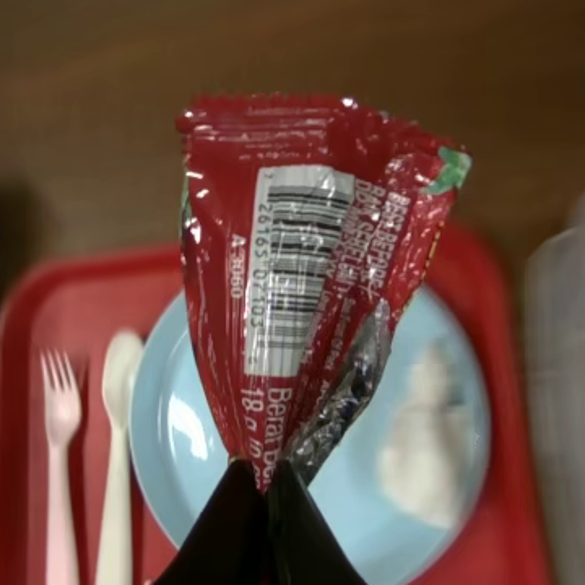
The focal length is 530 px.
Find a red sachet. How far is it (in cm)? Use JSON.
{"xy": [324, 181], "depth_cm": 9.7}
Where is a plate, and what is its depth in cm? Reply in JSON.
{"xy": [392, 545], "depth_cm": 25.6}
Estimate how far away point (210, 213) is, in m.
0.100
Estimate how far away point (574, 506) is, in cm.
23.7
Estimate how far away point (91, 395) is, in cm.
31.8
